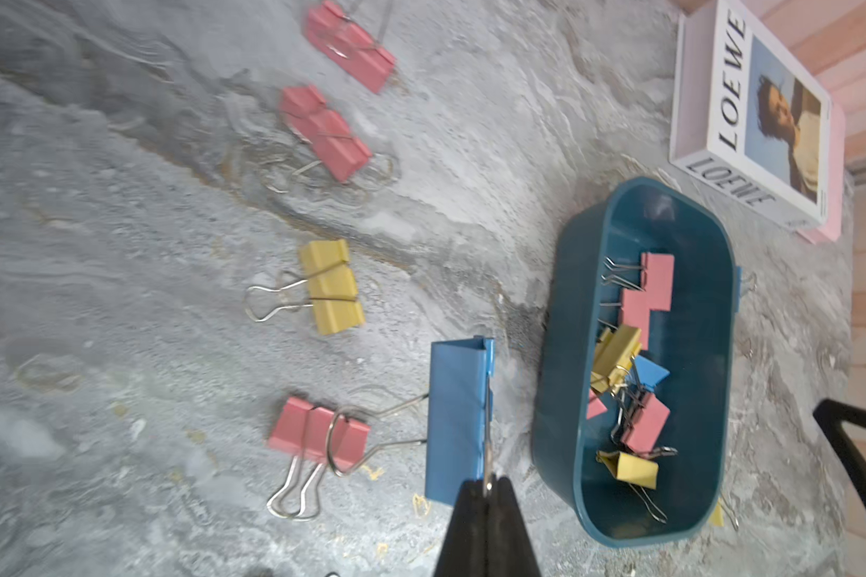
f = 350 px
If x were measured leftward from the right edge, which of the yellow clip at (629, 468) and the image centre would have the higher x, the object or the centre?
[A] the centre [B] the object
A
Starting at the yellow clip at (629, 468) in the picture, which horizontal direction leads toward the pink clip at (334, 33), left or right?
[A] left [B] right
A
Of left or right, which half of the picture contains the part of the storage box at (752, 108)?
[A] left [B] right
B
